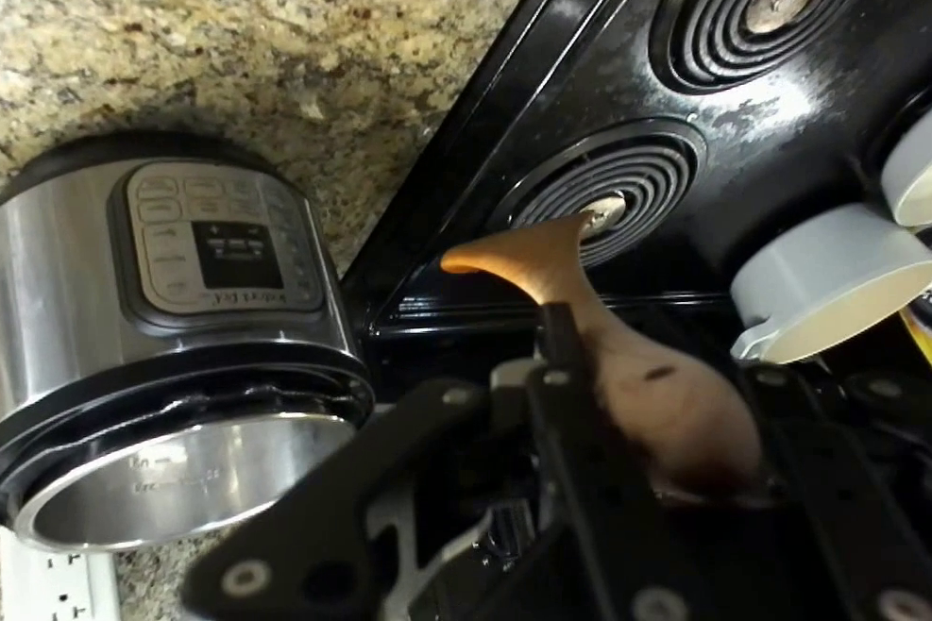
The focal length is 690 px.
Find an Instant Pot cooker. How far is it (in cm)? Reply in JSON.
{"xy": [149, 319], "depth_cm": 36.0}
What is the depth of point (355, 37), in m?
0.452
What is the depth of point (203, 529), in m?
0.511
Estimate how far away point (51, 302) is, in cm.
37.4
